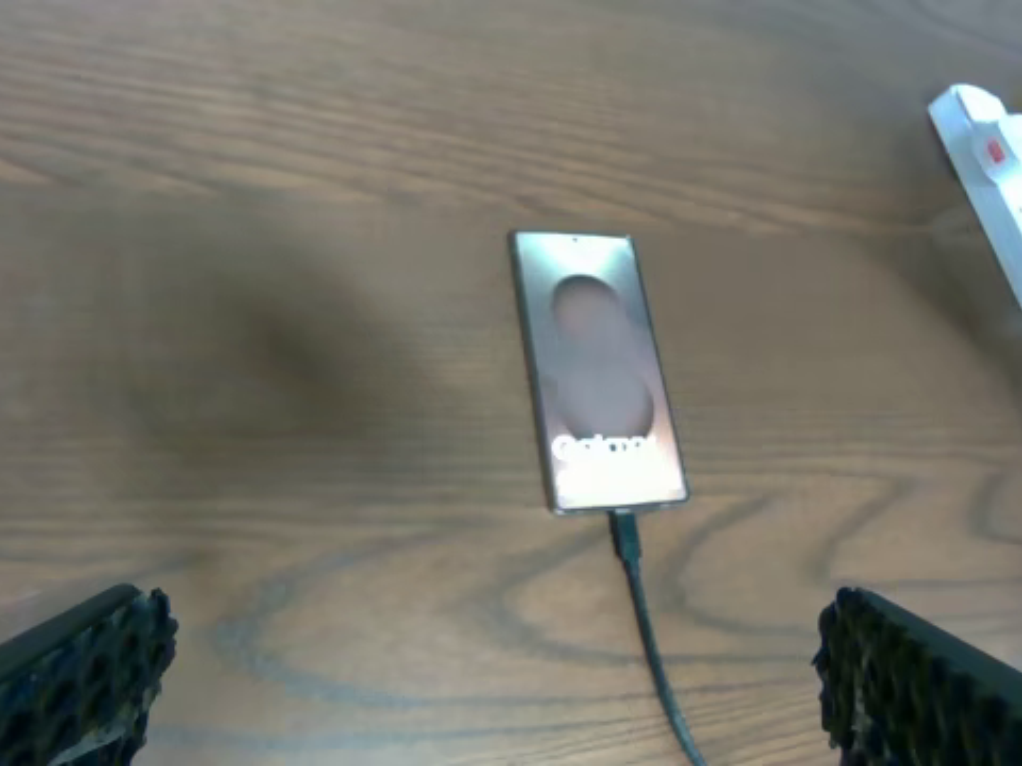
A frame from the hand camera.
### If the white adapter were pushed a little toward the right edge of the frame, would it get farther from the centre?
yes

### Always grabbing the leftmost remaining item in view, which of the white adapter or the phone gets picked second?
the white adapter

